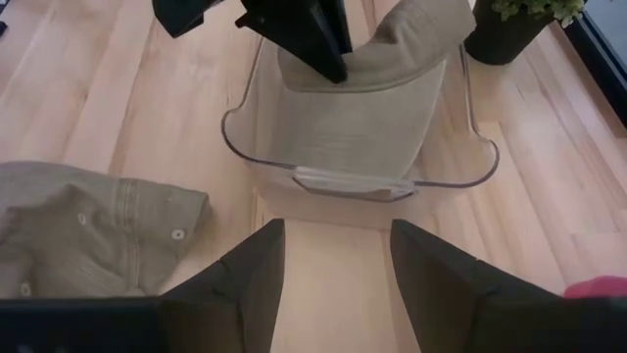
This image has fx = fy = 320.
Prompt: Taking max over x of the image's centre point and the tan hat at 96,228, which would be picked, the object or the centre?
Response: The centre.

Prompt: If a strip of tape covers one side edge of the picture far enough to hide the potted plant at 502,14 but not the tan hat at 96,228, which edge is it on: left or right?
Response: Right.

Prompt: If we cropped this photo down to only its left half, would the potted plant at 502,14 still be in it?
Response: No.

